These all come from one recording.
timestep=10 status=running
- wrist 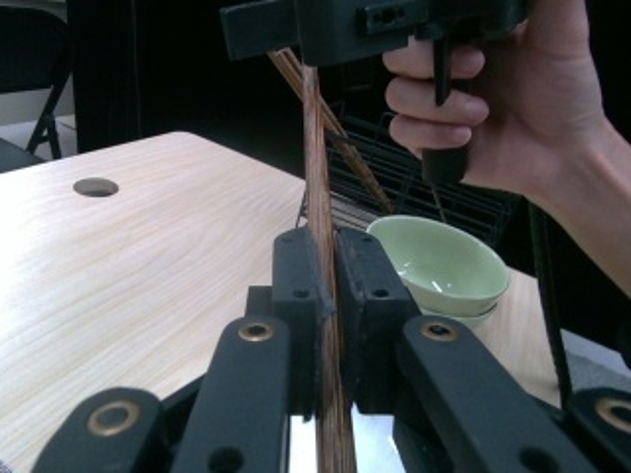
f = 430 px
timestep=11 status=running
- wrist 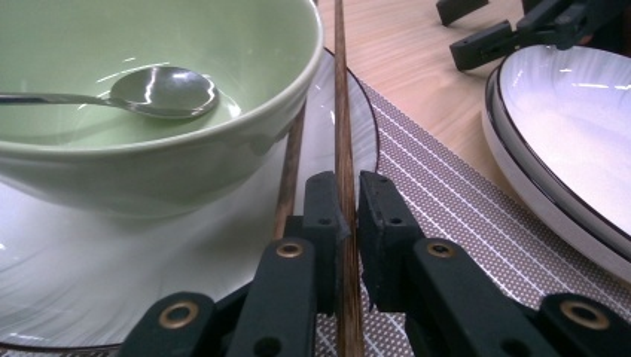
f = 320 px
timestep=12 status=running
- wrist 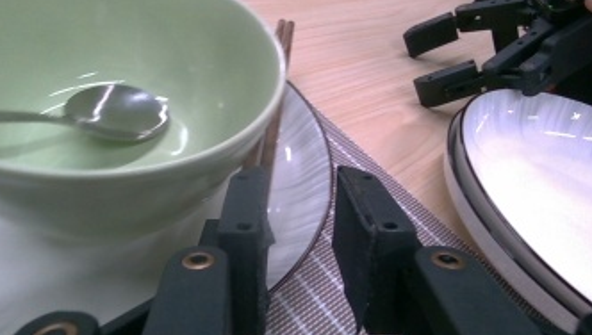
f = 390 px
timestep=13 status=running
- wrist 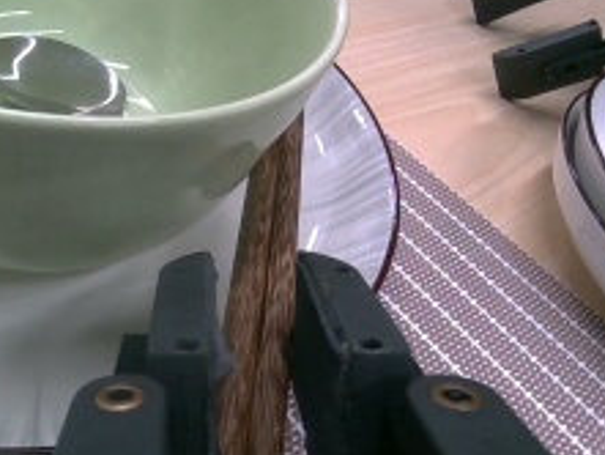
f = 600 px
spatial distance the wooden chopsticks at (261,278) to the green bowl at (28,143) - 43 mm
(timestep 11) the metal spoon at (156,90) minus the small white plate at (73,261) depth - 29 mm
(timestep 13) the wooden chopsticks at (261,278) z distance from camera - 99 mm
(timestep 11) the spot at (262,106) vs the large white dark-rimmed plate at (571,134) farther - the large white dark-rimmed plate at (571,134)
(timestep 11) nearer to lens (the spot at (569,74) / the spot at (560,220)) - the spot at (560,220)
